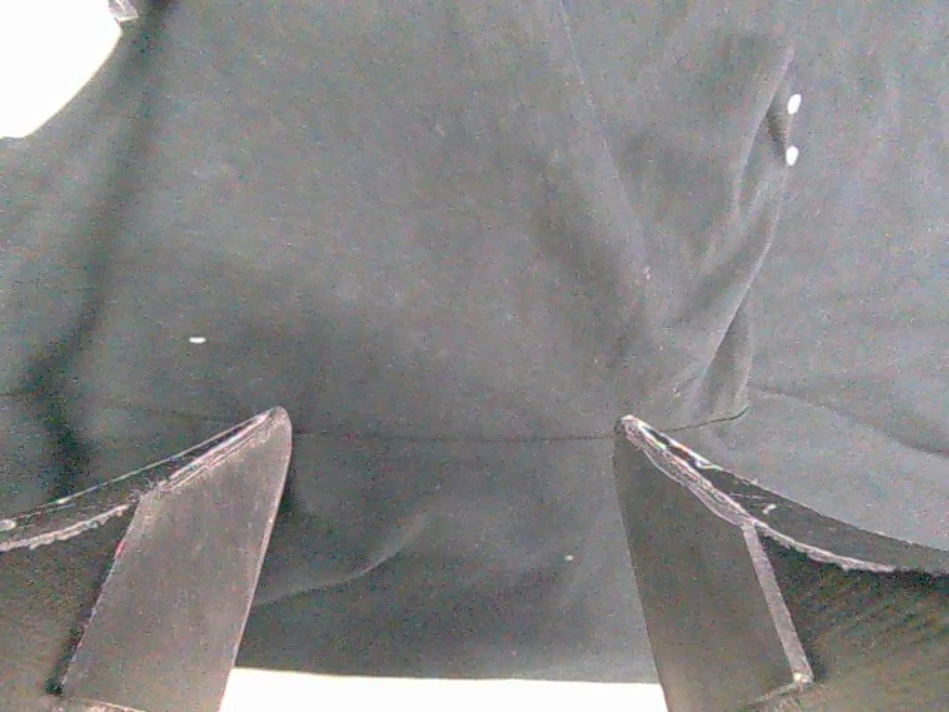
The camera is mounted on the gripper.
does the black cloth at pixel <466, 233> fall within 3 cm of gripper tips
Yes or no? No
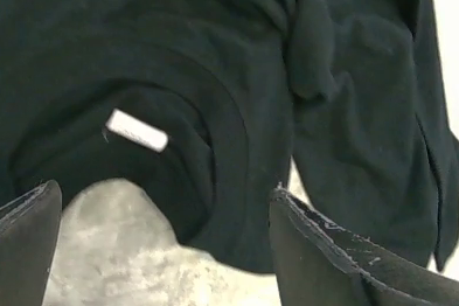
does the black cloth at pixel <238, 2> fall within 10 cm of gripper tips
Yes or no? No
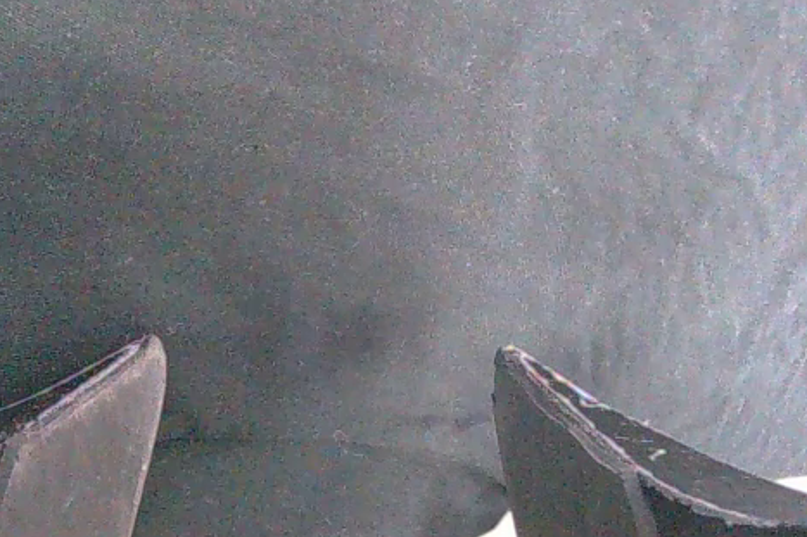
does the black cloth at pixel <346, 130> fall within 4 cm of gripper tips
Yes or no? No
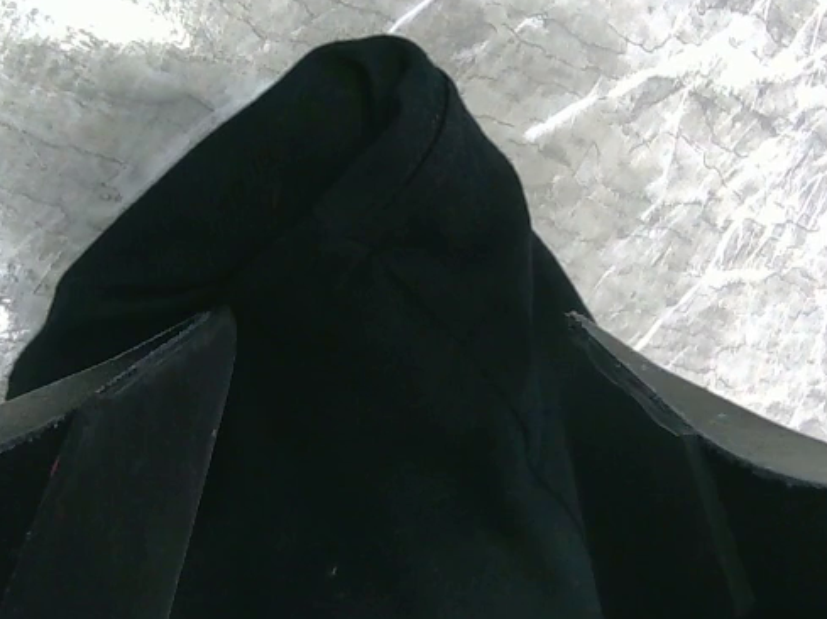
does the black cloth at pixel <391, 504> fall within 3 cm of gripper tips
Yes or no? No
